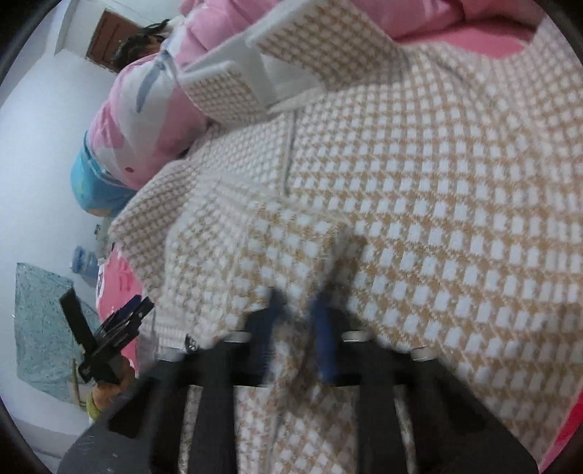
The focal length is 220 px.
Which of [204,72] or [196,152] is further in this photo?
[196,152]

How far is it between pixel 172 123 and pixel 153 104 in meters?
0.043

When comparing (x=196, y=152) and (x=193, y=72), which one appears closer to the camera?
(x=193, y=72)

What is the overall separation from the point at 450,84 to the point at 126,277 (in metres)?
0.599

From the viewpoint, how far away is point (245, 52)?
164 mm

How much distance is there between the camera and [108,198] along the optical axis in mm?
435

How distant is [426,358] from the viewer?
0.070m

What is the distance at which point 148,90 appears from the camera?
0.181 m

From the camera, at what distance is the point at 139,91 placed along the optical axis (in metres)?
0.181

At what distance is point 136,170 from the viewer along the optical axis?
311mm

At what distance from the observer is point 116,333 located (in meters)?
0.229

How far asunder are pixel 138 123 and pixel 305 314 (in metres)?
0.321

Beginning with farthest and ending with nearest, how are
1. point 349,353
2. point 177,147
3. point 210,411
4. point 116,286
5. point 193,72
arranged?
1. point 116,286
2. point 177,147
3. point 193,72
4. point 349,353
5. point 210,411

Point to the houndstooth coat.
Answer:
(419, 219)

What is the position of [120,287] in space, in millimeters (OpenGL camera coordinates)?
(-426, -107, -401)

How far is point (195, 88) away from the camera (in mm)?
190

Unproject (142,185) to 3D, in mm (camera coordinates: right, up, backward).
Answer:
(-331, 120, -380)

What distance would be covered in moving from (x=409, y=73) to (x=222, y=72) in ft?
0.615
